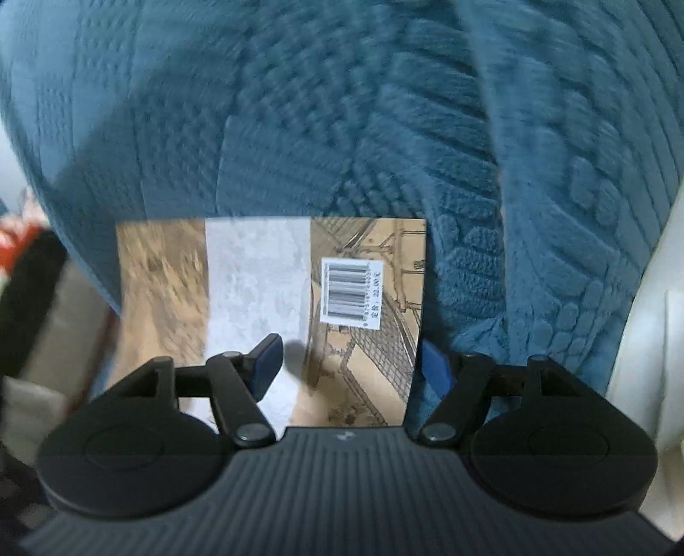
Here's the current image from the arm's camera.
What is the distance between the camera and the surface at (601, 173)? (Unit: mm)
70
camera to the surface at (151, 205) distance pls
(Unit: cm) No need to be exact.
18
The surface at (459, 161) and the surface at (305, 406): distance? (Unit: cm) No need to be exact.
14
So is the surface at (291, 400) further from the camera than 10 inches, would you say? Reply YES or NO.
NO.
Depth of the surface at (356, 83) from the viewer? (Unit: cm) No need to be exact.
11
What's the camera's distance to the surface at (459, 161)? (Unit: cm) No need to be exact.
11
